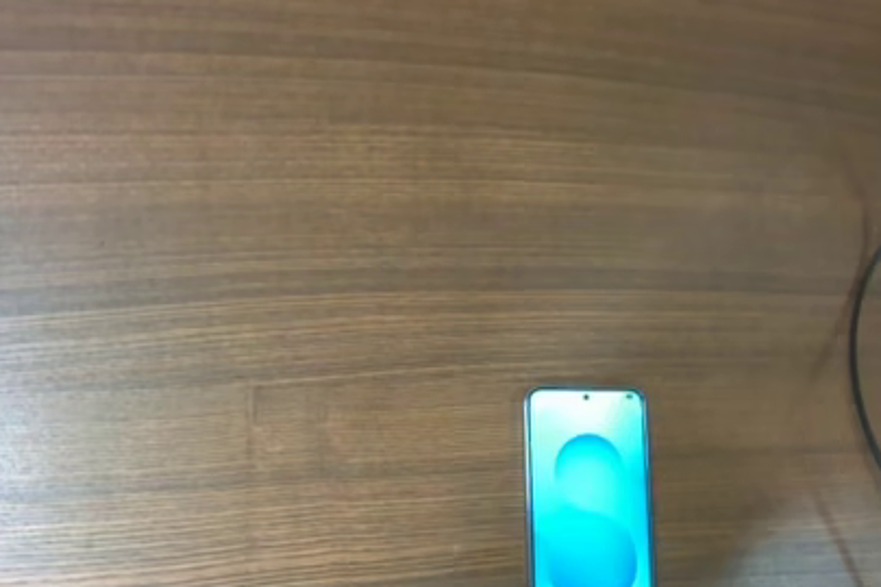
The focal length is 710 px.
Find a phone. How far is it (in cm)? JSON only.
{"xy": [590, 551], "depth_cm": 38.3}
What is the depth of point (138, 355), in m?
0.358
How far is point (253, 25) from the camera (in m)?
0.398
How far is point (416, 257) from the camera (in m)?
0.397
